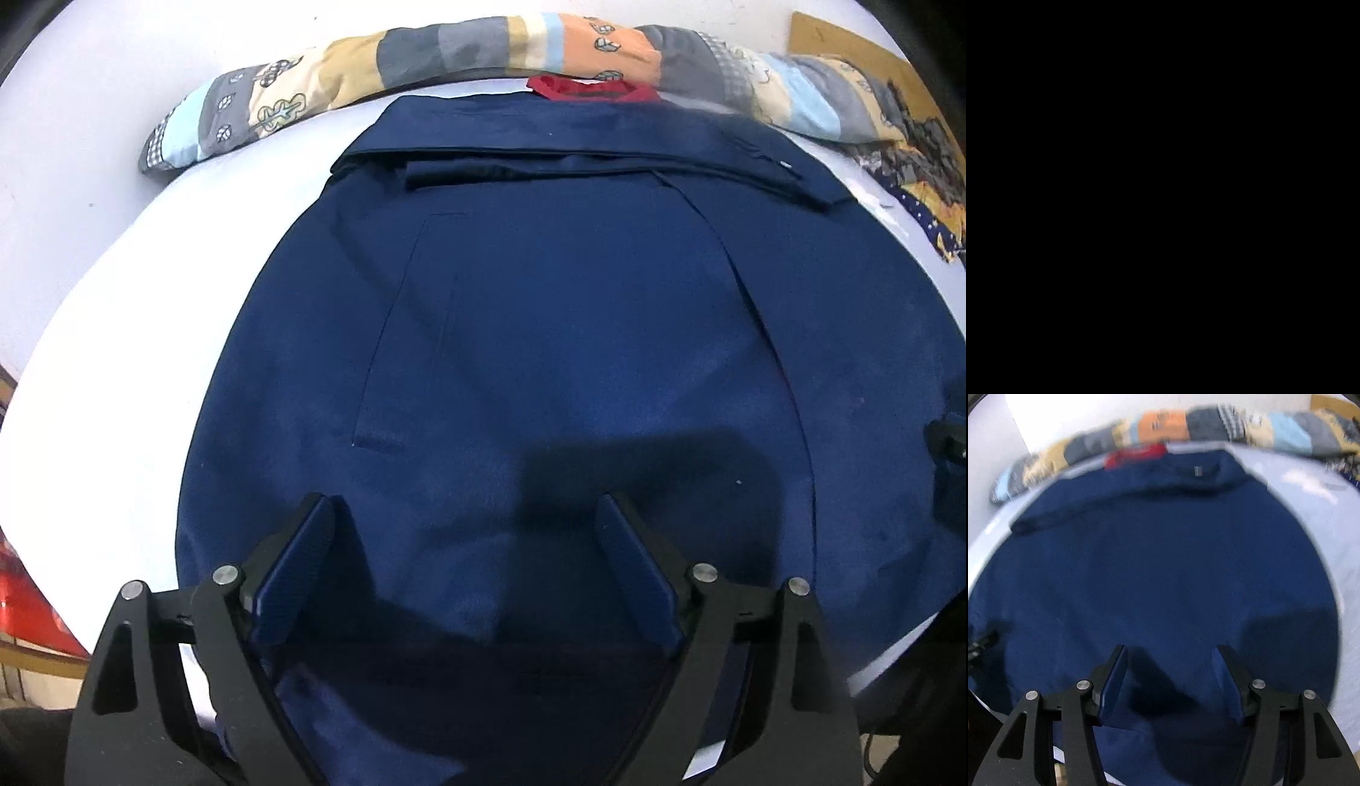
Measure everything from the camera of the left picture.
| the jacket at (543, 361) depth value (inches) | 5.5 |
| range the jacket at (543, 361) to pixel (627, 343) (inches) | 1.4 |
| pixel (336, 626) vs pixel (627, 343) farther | pixel (627, 343) |
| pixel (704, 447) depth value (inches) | 4.5 |
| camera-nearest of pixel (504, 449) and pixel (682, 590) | pixel (682, 590) |
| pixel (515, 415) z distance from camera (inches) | 5.1 |
